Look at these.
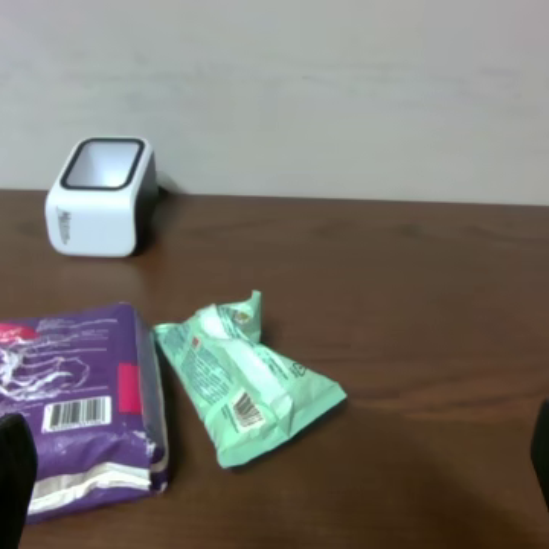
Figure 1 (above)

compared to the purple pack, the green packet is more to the right in this shot.
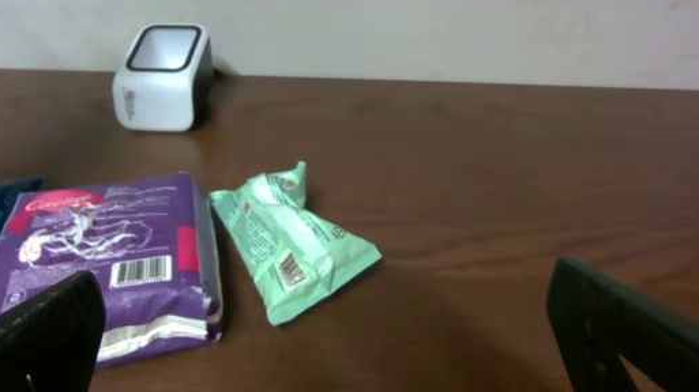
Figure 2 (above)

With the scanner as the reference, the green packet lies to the right in the picture.
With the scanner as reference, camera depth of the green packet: closer.
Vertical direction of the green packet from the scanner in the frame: down
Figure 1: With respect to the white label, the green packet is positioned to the right in the frame.
